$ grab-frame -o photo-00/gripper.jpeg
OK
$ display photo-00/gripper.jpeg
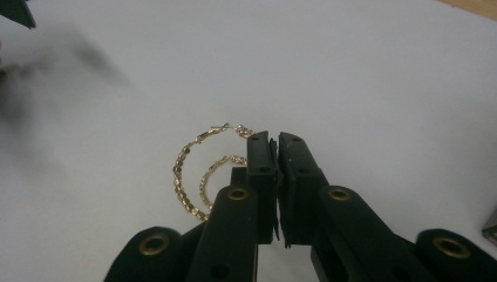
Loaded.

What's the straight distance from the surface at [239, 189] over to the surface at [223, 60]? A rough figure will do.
20 cm
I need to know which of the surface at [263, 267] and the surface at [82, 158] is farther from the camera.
the surface at [82, 158]
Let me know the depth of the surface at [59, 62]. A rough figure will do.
27 cm
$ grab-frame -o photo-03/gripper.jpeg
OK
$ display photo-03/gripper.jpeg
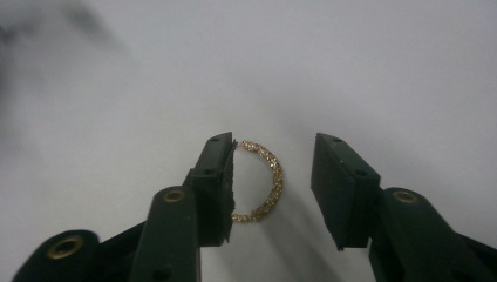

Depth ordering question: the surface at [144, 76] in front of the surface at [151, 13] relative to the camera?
yes
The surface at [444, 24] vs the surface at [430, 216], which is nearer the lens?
the surface at [430, 216]
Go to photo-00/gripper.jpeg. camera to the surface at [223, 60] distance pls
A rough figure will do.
25 cm
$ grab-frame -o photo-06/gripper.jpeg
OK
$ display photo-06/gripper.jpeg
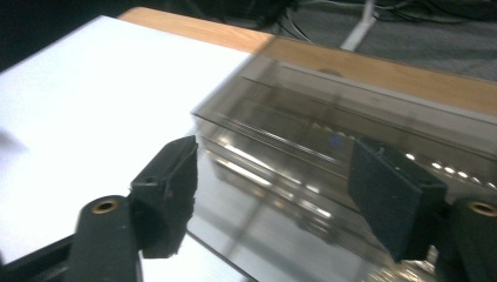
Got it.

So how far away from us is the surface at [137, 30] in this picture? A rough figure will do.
54 cm
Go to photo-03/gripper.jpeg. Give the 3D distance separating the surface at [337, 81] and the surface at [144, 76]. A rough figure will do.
14 cm
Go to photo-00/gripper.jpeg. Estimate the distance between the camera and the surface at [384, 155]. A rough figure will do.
18 cm
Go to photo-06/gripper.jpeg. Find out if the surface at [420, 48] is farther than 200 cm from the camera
no
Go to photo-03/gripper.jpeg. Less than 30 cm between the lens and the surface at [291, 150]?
yes
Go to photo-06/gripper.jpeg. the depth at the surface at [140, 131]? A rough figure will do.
35 cm
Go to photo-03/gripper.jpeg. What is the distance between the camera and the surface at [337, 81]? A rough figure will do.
17 cm
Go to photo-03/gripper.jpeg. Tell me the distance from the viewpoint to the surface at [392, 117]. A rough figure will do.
15 cm
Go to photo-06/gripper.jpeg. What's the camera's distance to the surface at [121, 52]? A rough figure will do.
49 cm
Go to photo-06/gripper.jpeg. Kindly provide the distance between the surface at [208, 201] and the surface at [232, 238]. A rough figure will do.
5 cm
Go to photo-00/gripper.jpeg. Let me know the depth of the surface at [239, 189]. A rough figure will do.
7 cm
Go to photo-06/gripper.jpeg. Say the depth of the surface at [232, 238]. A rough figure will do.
24 cm
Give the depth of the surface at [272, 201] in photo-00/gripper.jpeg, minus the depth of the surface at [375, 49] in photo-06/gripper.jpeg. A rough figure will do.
-131 cm
